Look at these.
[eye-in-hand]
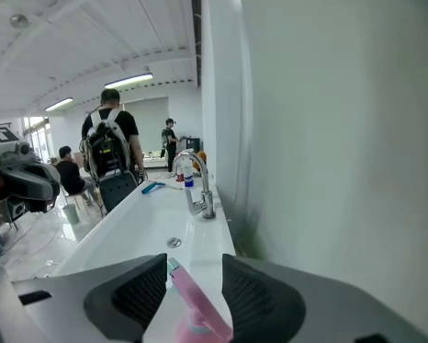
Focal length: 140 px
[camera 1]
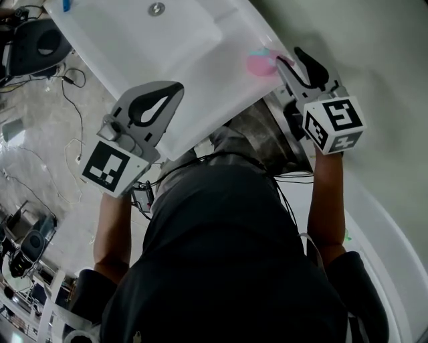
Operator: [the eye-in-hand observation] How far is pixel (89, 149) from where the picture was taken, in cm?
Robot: 77.0 cm
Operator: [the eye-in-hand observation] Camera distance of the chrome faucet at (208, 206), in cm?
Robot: 51.8 cm
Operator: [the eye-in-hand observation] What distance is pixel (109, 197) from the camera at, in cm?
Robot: 89.8 cm
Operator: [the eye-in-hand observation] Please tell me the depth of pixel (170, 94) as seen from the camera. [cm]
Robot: 380.7 cm
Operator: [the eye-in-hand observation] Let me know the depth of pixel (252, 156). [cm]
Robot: 70.2 cm
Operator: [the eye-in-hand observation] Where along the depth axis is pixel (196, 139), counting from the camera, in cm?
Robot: 377.7 cm
